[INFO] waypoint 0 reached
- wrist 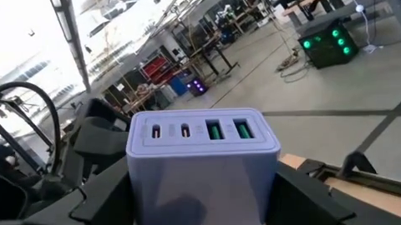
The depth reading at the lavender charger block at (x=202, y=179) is 8 centimeters.
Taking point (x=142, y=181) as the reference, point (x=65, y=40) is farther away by 447 centimeters.
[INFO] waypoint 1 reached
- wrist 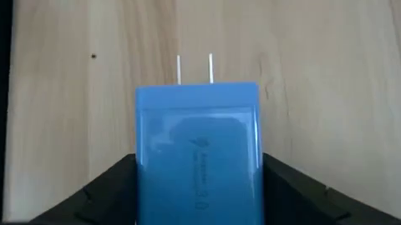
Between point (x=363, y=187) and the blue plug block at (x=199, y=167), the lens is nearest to the blue plug block at (x=199, y=167).
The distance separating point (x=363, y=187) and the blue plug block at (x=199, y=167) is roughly 7 centimeters.
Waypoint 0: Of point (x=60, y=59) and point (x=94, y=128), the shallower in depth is point (x=94, y=128).
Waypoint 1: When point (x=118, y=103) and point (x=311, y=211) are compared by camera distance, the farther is point (x=118, y=103).
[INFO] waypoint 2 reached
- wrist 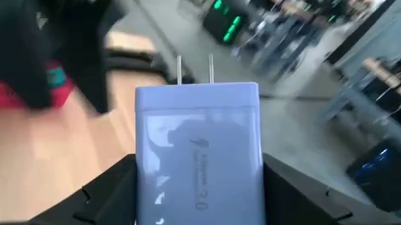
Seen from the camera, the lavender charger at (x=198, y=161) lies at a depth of 9 centimeters.
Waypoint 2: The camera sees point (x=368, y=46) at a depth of 452 centimeters.
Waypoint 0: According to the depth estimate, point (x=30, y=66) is 439 centimeters from the camera.
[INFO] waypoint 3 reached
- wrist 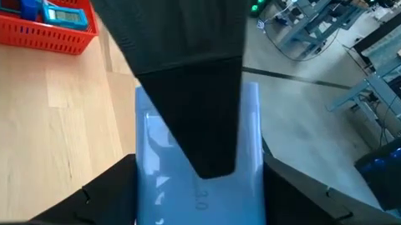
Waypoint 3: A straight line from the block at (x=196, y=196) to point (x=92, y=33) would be 38 centimeters long.
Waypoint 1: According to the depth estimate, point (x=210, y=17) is 13 centimeters from the camera.
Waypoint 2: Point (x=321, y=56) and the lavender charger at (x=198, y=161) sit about 556 centimeters from each other.
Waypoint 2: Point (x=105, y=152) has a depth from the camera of 46 centimeters.
